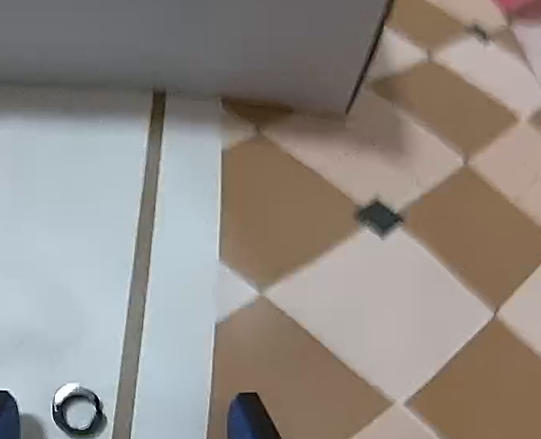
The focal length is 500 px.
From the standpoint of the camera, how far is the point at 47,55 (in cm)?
15.3

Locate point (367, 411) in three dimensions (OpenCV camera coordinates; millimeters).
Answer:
(30, 52, 132)

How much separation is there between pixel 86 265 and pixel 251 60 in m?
0.085

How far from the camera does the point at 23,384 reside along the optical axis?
0.379 feet

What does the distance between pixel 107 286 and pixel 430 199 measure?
0.113 m

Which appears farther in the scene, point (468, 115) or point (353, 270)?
point (468, 115)

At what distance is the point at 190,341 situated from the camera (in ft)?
0.431

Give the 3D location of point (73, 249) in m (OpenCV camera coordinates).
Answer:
(-0.057, 0.009, 0.138)

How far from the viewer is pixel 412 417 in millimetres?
133

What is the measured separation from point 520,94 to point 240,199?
6.23 inches

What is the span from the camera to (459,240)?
0.166m

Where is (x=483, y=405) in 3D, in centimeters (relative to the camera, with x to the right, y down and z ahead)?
(7.0, 5.4, 13.9)

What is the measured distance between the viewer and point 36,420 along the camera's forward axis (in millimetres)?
112

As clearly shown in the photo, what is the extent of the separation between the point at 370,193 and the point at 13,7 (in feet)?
0.428

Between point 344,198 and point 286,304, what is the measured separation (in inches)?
1.70

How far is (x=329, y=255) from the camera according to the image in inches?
6.02

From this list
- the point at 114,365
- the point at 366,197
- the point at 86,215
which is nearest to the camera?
the point at 114,365

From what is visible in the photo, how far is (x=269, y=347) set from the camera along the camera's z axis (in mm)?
135

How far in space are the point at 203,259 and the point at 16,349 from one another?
0.195 ft

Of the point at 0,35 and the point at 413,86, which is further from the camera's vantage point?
the point at 413,86

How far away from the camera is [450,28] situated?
0.232 m

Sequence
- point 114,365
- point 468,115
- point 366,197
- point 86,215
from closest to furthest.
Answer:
point 114,365
point 86,215
point 366,197
point 468,115
